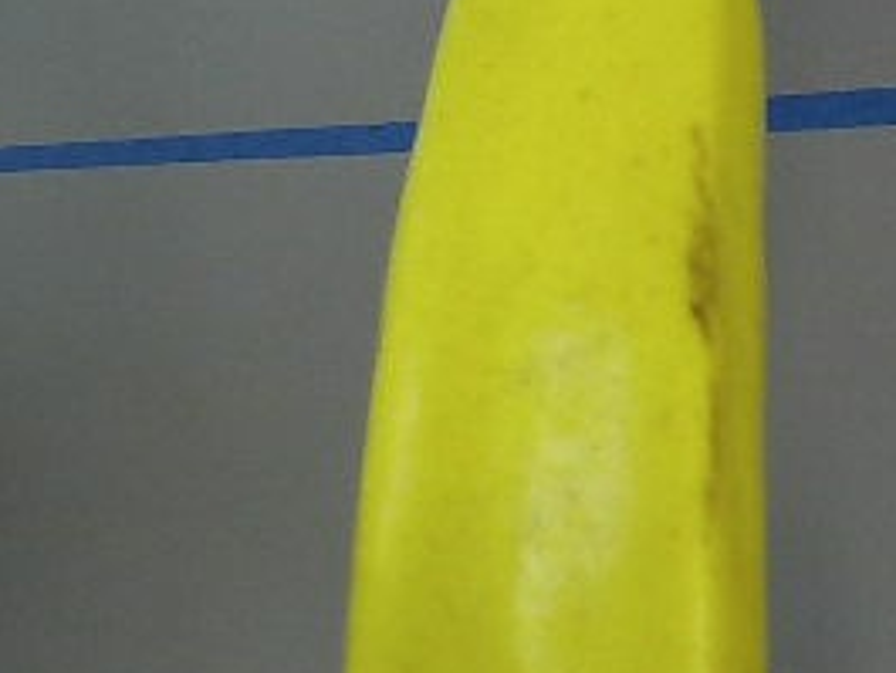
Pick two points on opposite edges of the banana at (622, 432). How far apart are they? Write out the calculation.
Physical size ≈ 3.8 cm
Edges: (370, 432), (762, 432)
Apparent size = 762 - 370 = 392 px
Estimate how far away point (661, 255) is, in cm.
14.9
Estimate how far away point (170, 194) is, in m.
0.572
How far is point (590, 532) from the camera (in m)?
0.138
